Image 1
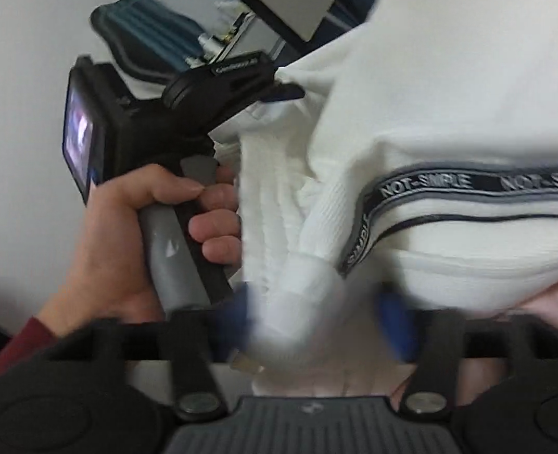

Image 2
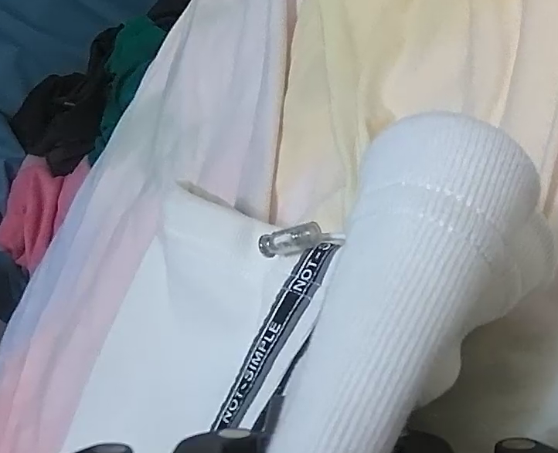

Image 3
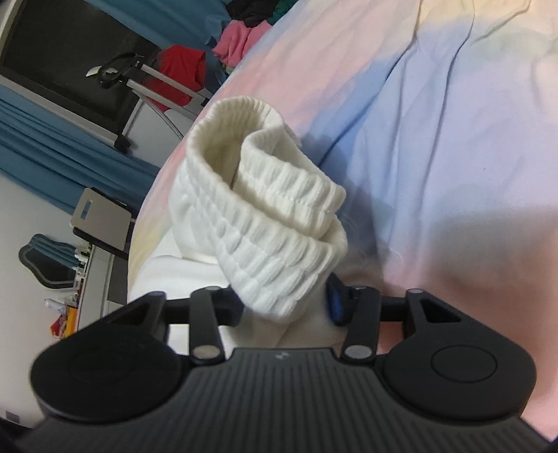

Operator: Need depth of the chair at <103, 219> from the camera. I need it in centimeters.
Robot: approximately 126 cm
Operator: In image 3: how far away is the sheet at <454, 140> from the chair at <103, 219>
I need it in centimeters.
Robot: approximately 162 cm
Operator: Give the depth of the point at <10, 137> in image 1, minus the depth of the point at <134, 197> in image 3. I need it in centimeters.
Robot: -59 cm
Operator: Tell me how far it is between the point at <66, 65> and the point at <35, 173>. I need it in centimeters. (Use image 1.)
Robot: approximately 49 cm
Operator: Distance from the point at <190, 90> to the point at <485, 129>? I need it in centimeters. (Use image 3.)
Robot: approximately 132 cm
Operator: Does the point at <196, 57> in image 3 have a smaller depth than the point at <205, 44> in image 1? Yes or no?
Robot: yes
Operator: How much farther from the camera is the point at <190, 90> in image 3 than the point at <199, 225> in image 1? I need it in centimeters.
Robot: 90 cm
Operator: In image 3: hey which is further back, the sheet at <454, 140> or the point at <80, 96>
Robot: the point at <80, 96>
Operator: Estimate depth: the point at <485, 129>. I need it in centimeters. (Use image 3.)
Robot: approximately 12 cm
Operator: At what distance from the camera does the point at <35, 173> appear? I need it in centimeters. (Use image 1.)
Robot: approximately 130 cm
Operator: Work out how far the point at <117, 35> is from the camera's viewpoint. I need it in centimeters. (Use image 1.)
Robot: approximately 149 cm
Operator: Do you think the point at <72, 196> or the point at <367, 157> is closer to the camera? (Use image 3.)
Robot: the point at <367, 157>
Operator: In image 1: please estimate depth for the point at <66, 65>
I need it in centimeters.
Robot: approximately 139 cm
